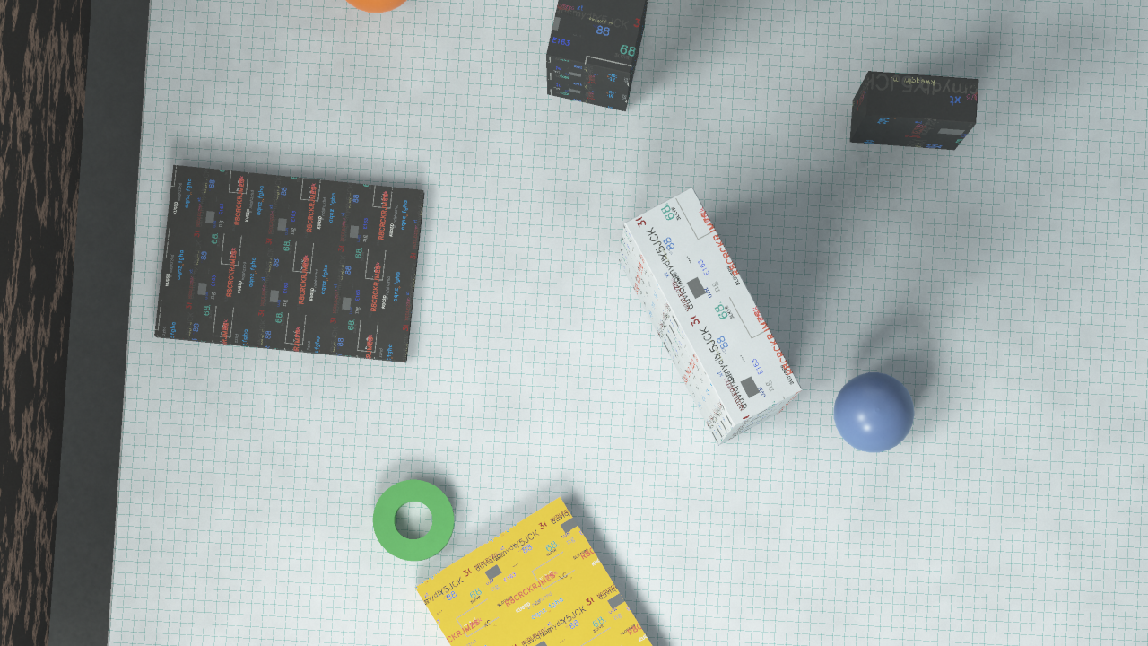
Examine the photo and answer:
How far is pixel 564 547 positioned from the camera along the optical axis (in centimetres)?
307.7

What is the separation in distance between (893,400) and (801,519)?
0.135m

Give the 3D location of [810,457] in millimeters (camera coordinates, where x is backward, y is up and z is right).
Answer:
(-3105, -112, 198)

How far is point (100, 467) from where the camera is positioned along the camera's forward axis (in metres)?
3.845

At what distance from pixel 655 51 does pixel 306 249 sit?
0.339 m

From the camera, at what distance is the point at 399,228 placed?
122.16 inches

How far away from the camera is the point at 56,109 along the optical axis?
3.674 meters

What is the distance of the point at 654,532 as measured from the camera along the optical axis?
3.100 meters

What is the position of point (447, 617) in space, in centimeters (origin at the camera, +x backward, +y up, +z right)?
(-307.2, -24.4, -10.5)

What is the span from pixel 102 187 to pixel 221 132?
768 mm

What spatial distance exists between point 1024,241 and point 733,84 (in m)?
0.278

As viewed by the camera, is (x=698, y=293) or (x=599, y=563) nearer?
(x=698, y=293)

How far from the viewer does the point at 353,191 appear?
3105 millimetres

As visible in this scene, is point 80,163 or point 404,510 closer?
point 404,510

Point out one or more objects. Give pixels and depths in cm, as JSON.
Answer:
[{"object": "book", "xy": [290, 264], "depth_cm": 310.0}]

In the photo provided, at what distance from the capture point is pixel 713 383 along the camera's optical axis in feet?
9.229

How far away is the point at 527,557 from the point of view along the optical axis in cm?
307.6

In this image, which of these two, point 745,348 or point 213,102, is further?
point 213,102
